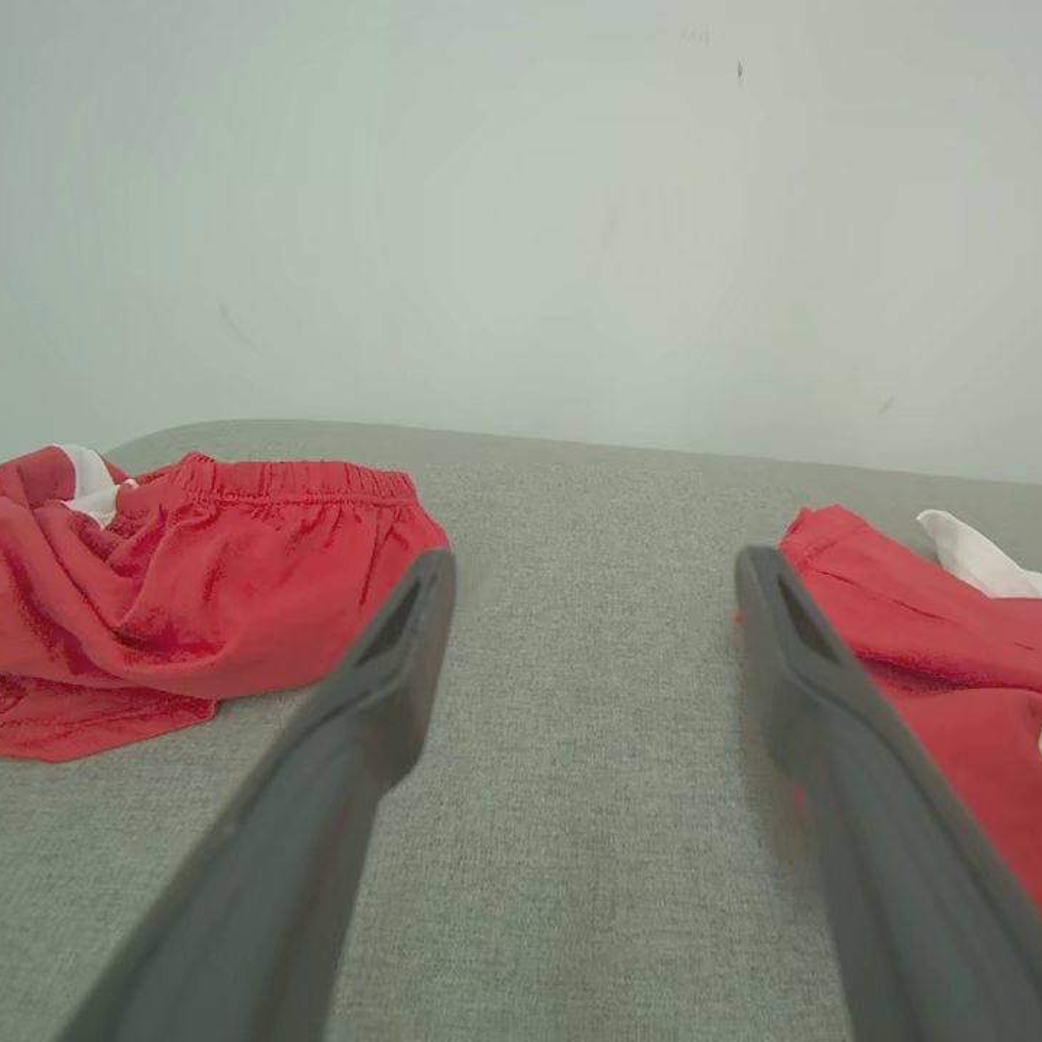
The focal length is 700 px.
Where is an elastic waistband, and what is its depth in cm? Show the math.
Location: (319, 479)
Edges: (167, 474), (414, 489)
Span in the image = √((414 - 167)² + (489 - 474)²) = 247 px
Real span ≈ 9.5 cm
Distance = focal length × real span / span in the image = 700 × 9.5 / 247 = 26.9 cm
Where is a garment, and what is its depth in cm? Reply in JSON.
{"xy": [119, 598], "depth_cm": 23.5}
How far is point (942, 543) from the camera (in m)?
0.35
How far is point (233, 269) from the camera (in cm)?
58.0
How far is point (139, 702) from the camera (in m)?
0.24
